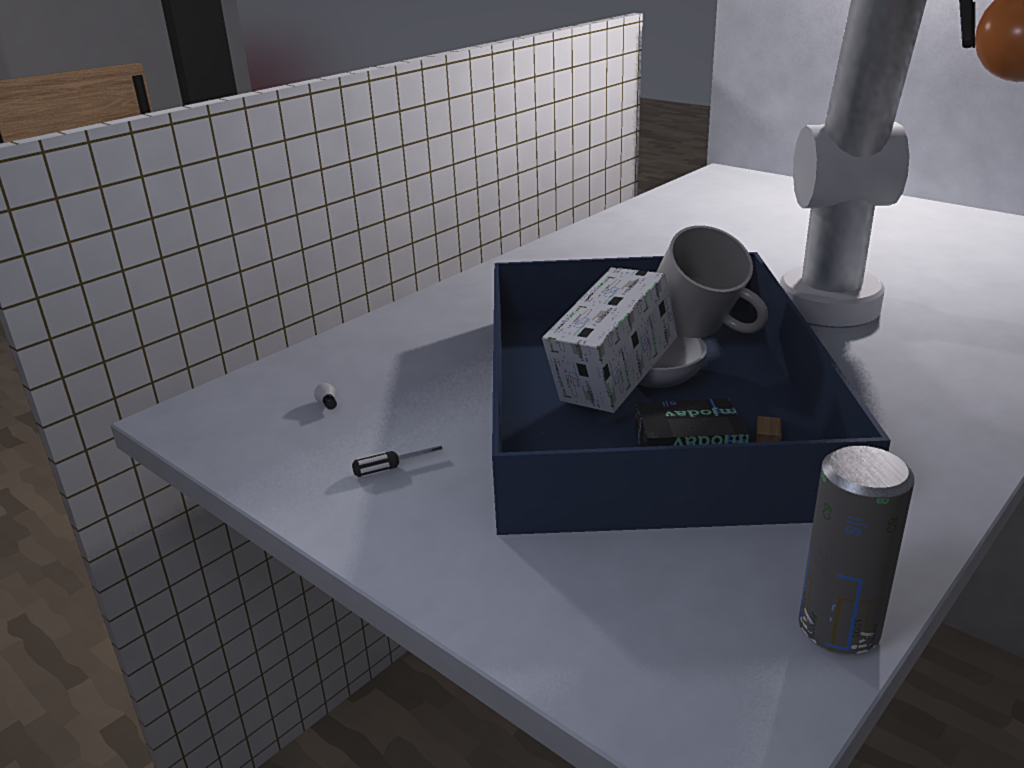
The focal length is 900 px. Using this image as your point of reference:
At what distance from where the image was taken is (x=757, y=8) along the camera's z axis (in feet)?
4.793

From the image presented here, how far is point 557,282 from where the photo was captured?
103.7 cm

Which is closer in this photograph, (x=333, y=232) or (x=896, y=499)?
(x=896, y=499)

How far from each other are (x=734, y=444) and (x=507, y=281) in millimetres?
428

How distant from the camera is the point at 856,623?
57.2 centimetres

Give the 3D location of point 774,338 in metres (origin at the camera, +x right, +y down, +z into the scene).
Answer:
(0.279, -0.048, 0.955)

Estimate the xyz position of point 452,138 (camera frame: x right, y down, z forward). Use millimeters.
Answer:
(-90, -372, 1364)

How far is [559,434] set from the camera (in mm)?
837

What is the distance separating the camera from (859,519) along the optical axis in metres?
0.535

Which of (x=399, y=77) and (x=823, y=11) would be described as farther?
(x=823, y=11)

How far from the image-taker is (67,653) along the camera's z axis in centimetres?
169.3

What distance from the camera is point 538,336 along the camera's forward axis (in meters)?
1.021

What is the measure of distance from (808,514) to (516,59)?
96.4cm

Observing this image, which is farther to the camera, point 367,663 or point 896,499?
point 367,663

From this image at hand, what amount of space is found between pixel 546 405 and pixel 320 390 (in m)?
0.226

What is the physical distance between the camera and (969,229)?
1276 mm

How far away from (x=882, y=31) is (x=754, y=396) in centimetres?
36.4
